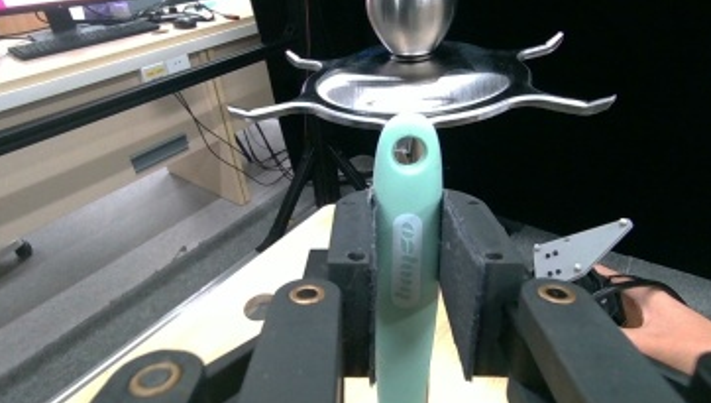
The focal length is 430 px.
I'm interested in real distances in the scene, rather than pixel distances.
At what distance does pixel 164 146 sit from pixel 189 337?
113.7 cm

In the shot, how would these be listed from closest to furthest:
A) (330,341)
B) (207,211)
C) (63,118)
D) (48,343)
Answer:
1. (330,341)
2. (63,118)
3. (48,343)
4. (207,211)

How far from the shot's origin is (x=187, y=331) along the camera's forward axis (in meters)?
0.56

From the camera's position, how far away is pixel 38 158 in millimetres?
1219

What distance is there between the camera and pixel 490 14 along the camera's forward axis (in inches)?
48.79

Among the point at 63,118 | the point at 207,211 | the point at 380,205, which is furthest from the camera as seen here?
the point at 207,211

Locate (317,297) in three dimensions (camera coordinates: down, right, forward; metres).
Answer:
(0.016, -0.006, 0.070)

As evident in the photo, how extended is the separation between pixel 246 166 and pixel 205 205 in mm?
342

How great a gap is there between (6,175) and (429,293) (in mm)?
1432

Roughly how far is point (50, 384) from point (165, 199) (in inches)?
35.36

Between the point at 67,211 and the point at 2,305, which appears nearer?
the point at 67,211

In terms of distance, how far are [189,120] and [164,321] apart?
71.1cm

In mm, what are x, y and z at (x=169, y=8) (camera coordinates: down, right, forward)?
(-831, -801, 1848)

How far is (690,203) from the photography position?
3.959 ft

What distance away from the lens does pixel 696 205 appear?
120.0 centimetres

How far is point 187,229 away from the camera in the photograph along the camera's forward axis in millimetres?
1734

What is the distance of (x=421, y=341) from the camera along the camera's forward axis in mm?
135

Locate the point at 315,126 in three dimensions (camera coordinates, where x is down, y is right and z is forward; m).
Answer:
(-0.272, -0.146, 1.561)

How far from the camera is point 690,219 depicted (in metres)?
1.23

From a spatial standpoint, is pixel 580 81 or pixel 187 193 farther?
pixel 187 193

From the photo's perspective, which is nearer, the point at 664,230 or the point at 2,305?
the point at 664,230

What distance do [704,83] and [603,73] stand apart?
0.744ft

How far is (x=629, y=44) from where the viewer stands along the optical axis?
1.08m
